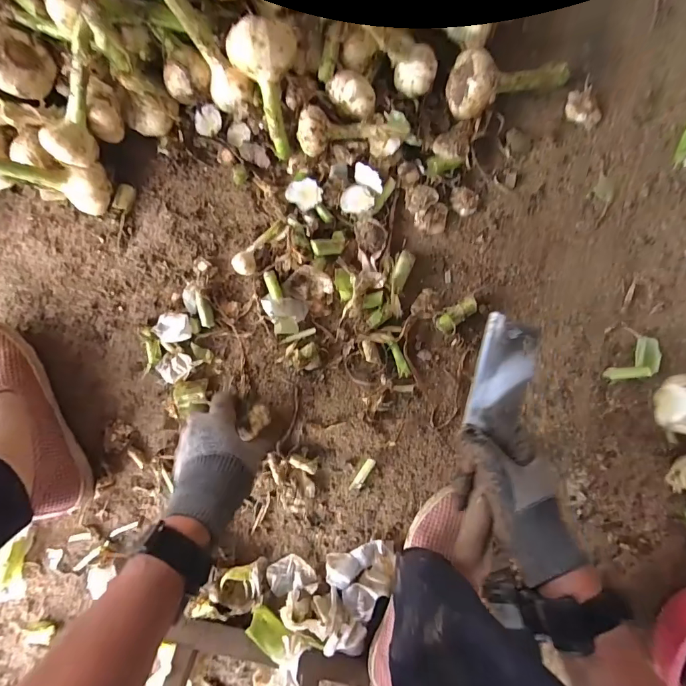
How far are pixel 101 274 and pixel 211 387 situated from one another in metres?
0.191

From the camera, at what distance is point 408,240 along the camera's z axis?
466 millimetres

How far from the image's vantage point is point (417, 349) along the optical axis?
46.3 centimetres

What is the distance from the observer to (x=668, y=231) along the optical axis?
447 mm

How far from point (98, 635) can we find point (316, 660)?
283 millimetres

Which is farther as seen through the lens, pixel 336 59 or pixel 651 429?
pixel 651 429

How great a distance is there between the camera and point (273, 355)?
0.471m

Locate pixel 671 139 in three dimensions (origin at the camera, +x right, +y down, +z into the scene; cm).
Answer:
(36.3, -22.5, 43.8)

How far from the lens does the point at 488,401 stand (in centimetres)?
39.1

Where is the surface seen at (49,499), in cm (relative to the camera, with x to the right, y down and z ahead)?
(-32.0, 17.1, 43.3)

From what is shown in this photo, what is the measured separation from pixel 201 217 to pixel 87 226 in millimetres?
139

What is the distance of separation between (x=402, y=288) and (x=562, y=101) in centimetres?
27.5

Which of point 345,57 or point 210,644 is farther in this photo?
point 210,644

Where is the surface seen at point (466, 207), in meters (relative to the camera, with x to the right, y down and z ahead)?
(0.142, -0.156, 0.455)

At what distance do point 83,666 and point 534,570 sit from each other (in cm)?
32.4

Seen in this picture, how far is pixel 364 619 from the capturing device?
0.453m

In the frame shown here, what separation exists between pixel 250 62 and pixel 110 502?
514 millimetres

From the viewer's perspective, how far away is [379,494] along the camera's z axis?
47.2 cm

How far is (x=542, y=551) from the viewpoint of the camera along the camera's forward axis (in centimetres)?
32.2

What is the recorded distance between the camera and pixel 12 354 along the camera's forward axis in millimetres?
442
